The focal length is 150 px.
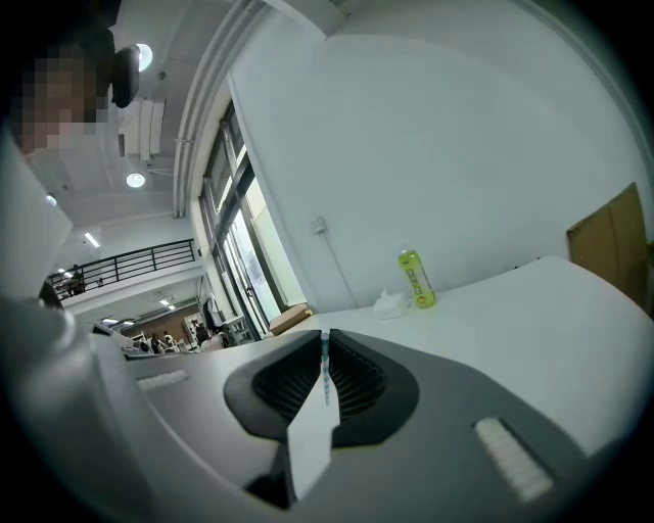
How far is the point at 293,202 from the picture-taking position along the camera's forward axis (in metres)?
1.009

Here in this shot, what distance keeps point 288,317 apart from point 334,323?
0.463 m

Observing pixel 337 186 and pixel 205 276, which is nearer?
pixel 337 186

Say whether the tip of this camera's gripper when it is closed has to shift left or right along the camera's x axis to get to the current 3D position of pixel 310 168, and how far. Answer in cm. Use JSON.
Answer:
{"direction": "left", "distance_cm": 9.2}

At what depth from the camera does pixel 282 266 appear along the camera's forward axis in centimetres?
185.0

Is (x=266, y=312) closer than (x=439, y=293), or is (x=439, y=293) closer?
(x=439, y=293)

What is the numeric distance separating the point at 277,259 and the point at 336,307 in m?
1.174

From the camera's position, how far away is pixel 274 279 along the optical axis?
2.012 m

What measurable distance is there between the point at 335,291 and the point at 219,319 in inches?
151.11

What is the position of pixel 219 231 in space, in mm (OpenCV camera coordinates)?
(-2242, -550, 2827)

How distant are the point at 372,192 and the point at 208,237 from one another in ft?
15.011

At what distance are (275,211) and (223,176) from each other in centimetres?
276.2

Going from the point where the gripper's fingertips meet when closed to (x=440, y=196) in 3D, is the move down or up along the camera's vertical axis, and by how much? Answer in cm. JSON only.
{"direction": "up", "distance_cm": 29.5}

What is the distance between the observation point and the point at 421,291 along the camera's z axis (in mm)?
419

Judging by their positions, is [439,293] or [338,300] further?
[338,300]

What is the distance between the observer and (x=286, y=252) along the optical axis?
3.761ft

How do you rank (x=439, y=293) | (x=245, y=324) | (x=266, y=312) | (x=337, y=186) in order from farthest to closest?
(x=245, y=324)
(x=266, y=312)
(x=337, y=186)
(x=439, y=293)

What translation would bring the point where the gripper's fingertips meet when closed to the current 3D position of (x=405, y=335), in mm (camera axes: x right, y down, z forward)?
(218, 157, 256)

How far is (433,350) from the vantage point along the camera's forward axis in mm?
257

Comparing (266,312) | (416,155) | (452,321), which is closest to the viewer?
(452,321)

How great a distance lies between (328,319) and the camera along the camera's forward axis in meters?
0.810

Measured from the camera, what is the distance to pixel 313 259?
1016 millimetres

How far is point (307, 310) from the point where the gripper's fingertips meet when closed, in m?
1.038

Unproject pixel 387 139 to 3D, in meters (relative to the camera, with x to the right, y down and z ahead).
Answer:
(0.273, -0.527, 0.561)

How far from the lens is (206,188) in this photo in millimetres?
3286

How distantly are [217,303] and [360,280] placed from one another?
401.8 centimetres

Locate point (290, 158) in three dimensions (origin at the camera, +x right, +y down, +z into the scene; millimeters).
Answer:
(-244, -676, 936)
